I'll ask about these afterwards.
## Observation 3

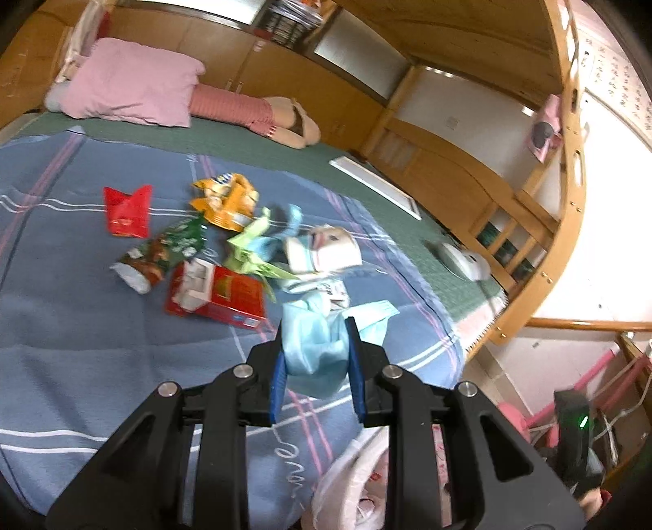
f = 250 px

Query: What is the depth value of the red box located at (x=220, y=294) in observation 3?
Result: 23.4 centimetres.
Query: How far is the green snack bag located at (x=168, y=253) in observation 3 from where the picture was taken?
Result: 24.3 centimetres.
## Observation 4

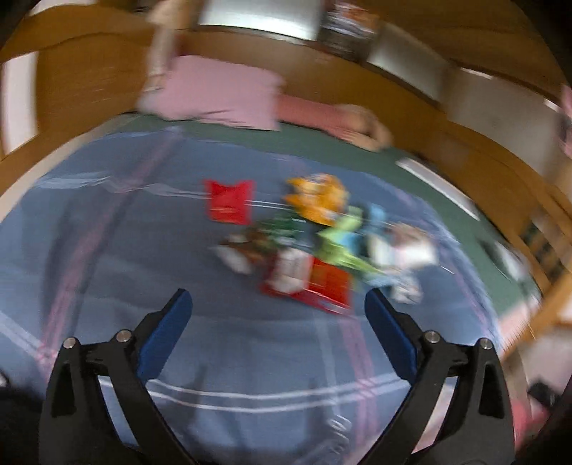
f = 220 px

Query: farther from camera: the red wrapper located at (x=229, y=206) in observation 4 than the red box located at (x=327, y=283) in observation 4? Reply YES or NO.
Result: YES.
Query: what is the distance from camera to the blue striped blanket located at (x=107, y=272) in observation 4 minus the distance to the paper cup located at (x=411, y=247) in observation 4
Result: -5.2 centimetres.
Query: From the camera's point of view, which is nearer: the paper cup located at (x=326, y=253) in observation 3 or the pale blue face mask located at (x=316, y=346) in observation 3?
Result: The pale blue face mask.
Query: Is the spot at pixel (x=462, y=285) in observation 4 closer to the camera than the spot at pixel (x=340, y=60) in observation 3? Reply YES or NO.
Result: YES.
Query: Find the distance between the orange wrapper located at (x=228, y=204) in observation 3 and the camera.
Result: 31.5 centimetres.
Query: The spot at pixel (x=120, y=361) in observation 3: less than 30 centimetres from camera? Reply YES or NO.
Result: YES.
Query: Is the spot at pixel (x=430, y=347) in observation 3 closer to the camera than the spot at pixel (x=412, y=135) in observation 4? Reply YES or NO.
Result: YES.
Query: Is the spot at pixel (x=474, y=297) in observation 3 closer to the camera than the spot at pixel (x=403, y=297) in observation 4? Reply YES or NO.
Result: NO.
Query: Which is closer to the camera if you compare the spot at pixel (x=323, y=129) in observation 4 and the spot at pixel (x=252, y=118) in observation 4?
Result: The spot at pixel (x=252, y=118) in observation 4.
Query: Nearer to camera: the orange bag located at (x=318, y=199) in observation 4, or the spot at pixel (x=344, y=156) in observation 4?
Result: The orange bag located at (x=318, y=199) in observation 4.
